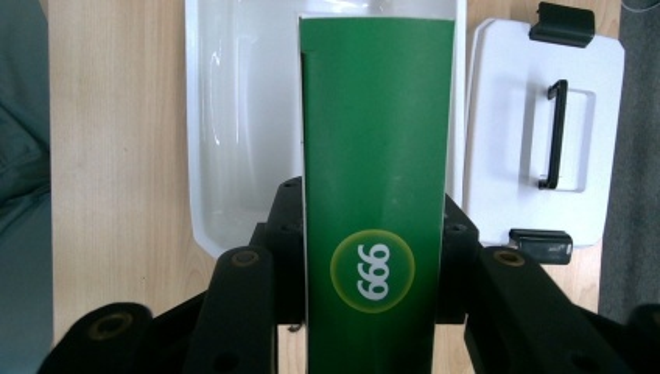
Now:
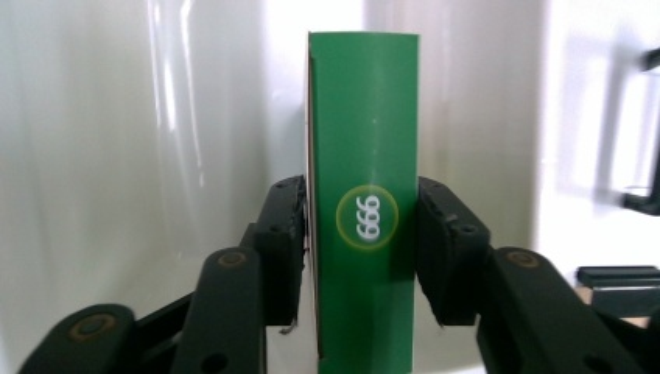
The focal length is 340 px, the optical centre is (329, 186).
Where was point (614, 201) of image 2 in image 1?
[533, 184]
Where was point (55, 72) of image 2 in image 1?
[175, 90]
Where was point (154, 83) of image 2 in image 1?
[235, 98]
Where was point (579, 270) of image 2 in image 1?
[511, 231]
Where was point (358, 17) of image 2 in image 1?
hidden
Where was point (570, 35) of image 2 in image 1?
[499, 75]
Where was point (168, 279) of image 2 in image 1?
[234, 229]
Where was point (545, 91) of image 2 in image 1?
[484, 110]
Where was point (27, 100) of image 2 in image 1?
[155, 107]
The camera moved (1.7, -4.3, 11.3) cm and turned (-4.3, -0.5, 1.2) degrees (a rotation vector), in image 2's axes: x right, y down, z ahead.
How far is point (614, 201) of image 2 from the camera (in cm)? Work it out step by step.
Match in image 1: (533, 184)
Lens distortion: small
With the camera's turn undone = (533, 184) rotated by (4.3, 0.5, -1.2) degrees = (537, 154)
Disparity in x = 537 - 614 = -77 px
Pixels from centre = 537 - 329 = 208 px
Depth = (focal length · move right - pixels from centre · move ahead) / disparity = (340 · 1.7 - 208 · 11.3) / (-77) = (578 - 2350.4) / (-77) = -1772.4 / (-77) = 23.0 cm
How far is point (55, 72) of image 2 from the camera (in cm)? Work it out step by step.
Match in image 1: (175, 90)
Lens distortion: small
With the camera's turn undone = (175, 90) rotated by (4.3, 0.5, -1.2) degrees = (173, 66)
Disparity in x = 173 - 55 = 118 px
Pixels from centre = 173 - 329 = -156 px
Depth = (focal length · move right - pixels from centre · move ahead) / disparity = (340 · 1.7 - (-156) · 11.3) / 118 = (578 - (-1762.8)) / 118 = 2340.8 / 118 = 19.8 cm
